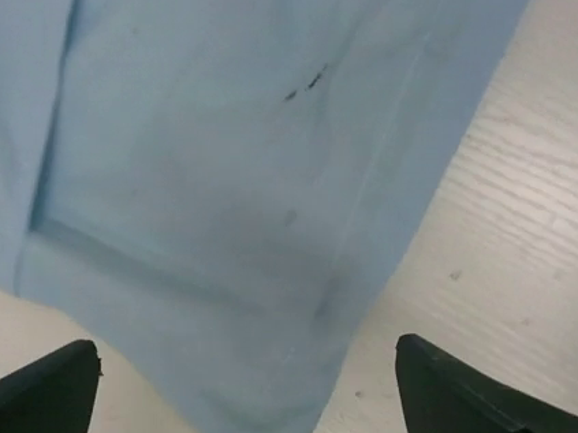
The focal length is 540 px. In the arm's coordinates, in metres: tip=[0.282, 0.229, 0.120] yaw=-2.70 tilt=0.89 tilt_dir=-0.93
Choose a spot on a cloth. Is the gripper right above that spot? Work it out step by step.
Cloth: pixel (237, 153)
Going straight down, the gripper lands at: (304, 321)
Error right in the picture ~ -0.027 m
Error up in the picture ~ 0.074 m
Picture right, in the arm's axes = (cos(yaw), sin(yaw)) = (cos(-2.70), sin(-2.70)) = (-0.904, -0.427)
Picture up, in the arm's axes = (-sin(yaw), cos(yaw)) = (0.427, -0.904)
Move = error right * picture right + error up * picture up = -0.027 * (-0.904, -0.427) + 0.074 * (0.427, -0.904) = (0.056, -0.055) m
Target = tip + move = (0.282, 0.229) + (0.056, -0.055) = (0.338, 0.174) m
Length of the move = sqrt(0.056**2 + (-0.055)**2) = 0.078 m
Lined up (within 0.02 m)? 0.078 >= 0.02, so no
